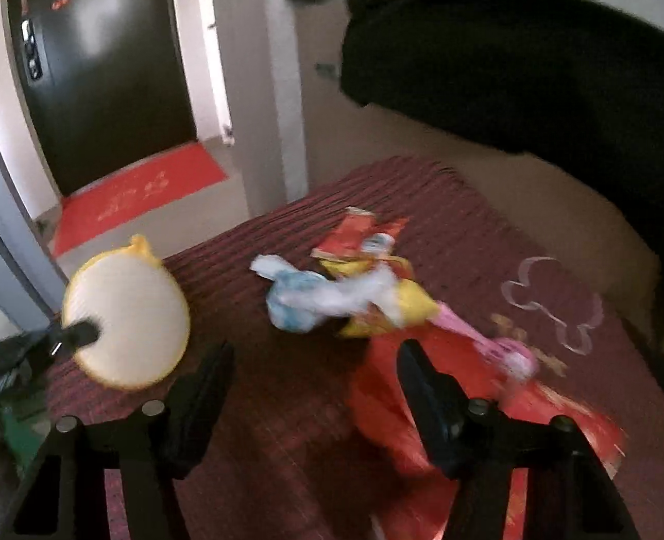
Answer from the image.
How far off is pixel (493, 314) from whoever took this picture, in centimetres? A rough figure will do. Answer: Approximately 26 cm.
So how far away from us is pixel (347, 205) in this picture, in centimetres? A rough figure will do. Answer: Estimated at 37 cm.
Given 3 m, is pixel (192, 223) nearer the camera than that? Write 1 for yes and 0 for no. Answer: 1
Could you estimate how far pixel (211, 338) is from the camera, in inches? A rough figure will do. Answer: That's 10 in.
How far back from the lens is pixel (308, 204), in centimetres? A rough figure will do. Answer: Maybe 38 cm.
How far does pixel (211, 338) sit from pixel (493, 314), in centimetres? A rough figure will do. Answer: approx 25 cm
